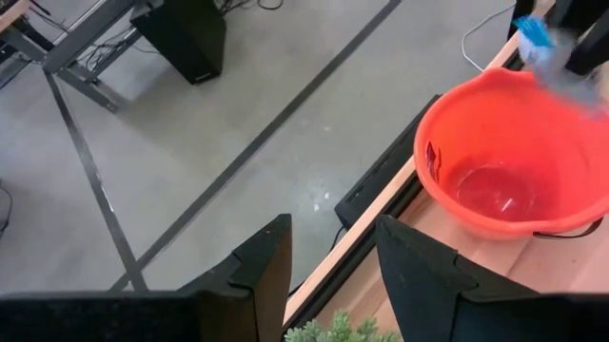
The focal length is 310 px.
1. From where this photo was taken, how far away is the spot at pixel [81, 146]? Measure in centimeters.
Around 240.1 cm
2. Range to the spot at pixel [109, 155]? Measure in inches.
Around 87.0 in
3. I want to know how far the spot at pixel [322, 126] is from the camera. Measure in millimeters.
Around 1622 mm
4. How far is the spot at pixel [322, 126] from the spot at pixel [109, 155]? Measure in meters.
Around 1.618 m
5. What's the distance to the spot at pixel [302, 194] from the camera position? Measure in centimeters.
Around 147.8 cm
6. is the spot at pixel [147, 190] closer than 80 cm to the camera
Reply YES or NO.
NO
